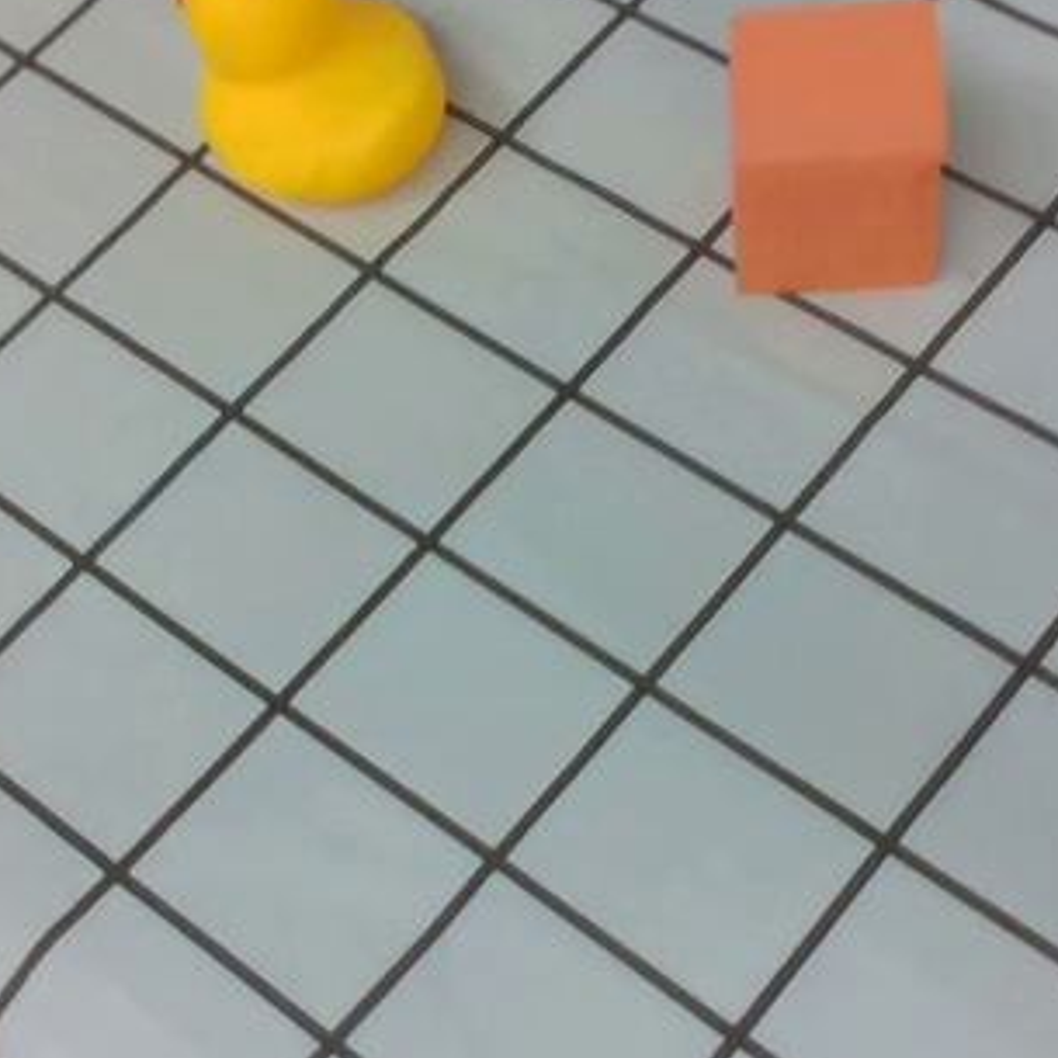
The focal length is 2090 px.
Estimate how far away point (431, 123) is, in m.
0.41
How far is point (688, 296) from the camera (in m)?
0.39
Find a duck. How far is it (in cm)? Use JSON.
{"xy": [324, 78], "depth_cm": 39.7}
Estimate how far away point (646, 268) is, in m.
0.39
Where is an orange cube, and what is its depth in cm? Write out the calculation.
Pixel: (834, 84)
Edge pixels: (836, 6), (843, 290)
Span in the image = sqrt((843 - 836)^2 + (290 - 6)^2) = 284 px
Physical span ≈ 4.9 cm
Depth = focal length * physical span / span in the image = 2090 * 4.9 / 284 = 36.1 cm
